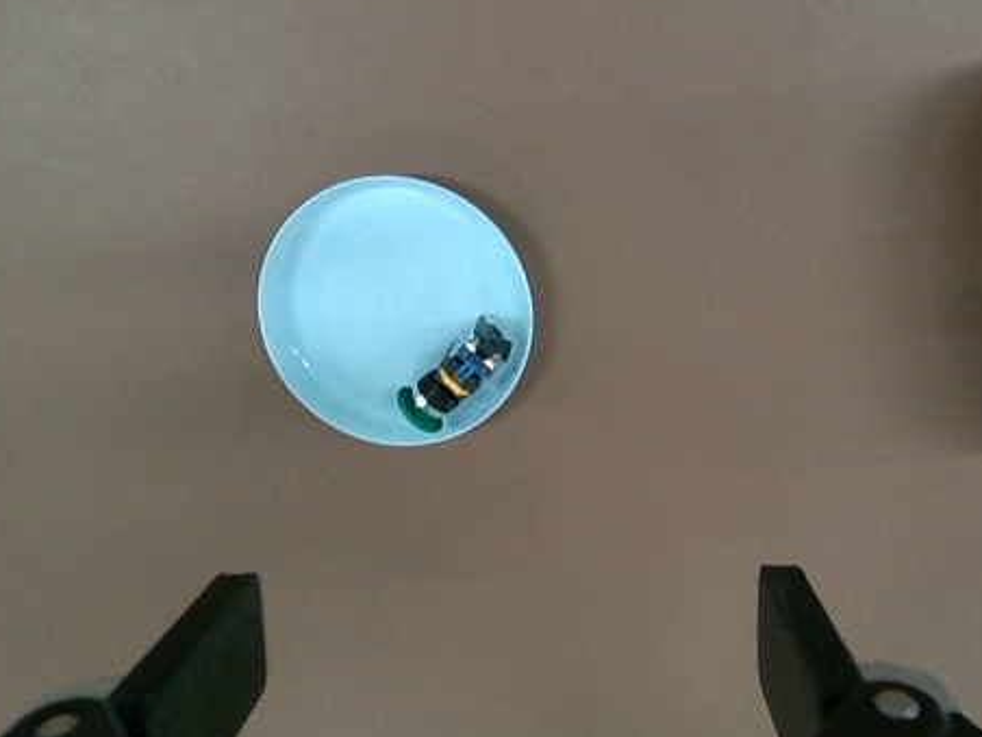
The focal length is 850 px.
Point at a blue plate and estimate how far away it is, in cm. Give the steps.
Pixel: (357, 281)
Opposite edges: (257, 311), (533, 311)
Apparent size = 533 - 257 = 276 px
Actual size ≈ 18.7 cm
Depth = focal length * actual size / apparent size = 850 * 18.7 / 276 = 57.6 cm
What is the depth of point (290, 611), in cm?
63.5
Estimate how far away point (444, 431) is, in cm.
56.8
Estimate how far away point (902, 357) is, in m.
0.55
